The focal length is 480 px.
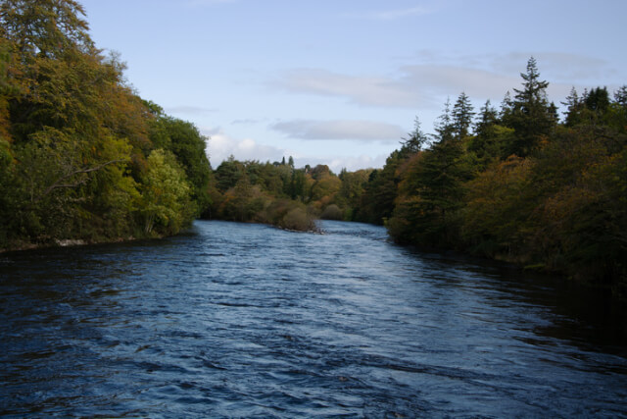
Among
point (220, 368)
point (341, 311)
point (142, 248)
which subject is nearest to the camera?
point (220, 368)

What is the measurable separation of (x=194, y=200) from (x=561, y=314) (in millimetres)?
43771

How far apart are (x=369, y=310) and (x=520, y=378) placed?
5973mm

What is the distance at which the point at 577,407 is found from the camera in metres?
7.54

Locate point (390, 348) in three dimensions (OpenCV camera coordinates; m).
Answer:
(1.66, 3.01, 10.32)

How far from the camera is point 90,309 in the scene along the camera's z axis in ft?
40.3

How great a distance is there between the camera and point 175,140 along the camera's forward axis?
52.9 metres

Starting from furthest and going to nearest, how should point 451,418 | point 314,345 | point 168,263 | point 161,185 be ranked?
1. point 161,185
2. point 168,263
3. point 314,345
4. point 451,418

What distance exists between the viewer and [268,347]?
9.94 meters

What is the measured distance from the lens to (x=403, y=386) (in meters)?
8.09

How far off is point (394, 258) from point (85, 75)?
2160cm

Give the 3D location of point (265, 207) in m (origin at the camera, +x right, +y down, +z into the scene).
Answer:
(-7.52, -0.31, 75.44)

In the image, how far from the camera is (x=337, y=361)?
9258 millimetres

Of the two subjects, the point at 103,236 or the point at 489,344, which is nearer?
the point at 489,344

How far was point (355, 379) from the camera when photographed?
8.34 meters

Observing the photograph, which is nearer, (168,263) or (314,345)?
(314,345)

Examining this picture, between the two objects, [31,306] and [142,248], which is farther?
[142,248]

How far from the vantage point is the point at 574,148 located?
2370 cm

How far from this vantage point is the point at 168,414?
260 inches

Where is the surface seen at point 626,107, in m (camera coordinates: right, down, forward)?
(19.05, -6.20, 29.02)

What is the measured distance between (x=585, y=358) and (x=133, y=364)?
9295 mm

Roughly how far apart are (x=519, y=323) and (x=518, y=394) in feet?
20.4

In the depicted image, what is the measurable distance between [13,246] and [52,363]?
18014mm
